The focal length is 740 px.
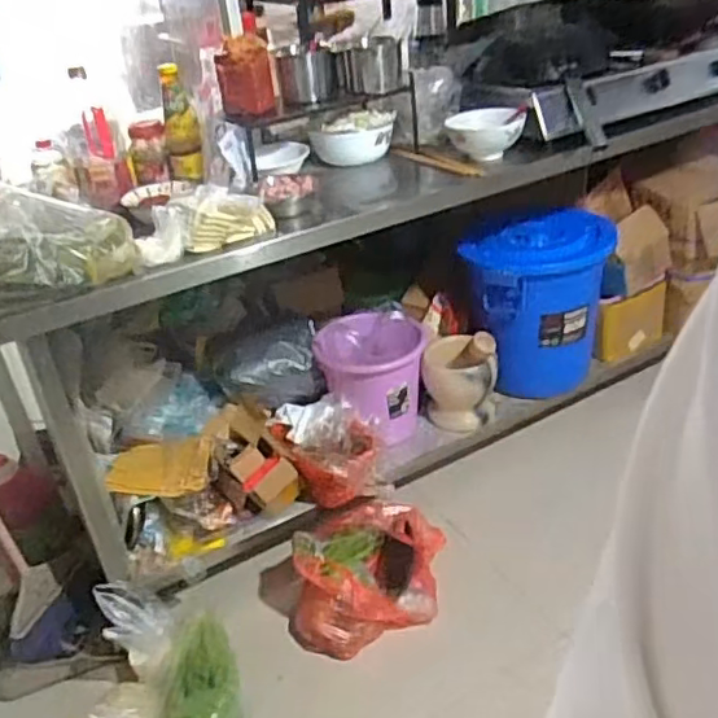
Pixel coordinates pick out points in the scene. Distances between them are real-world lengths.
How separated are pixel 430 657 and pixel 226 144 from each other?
1.074 m

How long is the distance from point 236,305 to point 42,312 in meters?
0.868

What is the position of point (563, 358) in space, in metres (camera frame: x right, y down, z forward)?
(0.506, -0.002, 1.840)

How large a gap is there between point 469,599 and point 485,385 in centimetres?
50.9

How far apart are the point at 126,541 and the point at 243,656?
0.330 m

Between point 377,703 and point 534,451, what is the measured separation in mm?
777

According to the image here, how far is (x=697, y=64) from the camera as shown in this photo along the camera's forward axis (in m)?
1.720

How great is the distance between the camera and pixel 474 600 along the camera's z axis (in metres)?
1.460

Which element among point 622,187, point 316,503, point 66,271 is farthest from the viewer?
point 622,187

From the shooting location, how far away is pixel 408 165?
5.372ft

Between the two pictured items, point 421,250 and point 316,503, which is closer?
point 316,503

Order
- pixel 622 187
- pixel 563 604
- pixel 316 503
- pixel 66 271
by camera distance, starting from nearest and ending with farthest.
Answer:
1. pixel 66 271
2. pixel 563 604
3. pixel 316 503
4. pixel 622 187

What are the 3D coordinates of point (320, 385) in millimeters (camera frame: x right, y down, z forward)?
(-92, 64, 1796)

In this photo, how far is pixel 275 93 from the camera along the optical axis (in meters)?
1.576

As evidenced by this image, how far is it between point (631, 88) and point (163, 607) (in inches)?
59.16

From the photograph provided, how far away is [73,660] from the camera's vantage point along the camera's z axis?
1.478m

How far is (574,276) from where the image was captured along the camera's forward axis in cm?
171.4

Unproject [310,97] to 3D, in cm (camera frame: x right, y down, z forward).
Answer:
(-10.2, -54.8, 155.8)

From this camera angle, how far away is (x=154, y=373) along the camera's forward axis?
66.31 inches

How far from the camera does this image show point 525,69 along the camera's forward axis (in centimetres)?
160.2

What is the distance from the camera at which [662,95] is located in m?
1.674

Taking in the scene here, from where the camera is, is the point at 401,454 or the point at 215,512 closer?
the point at 215,512

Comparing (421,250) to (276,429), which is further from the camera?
(421,250)
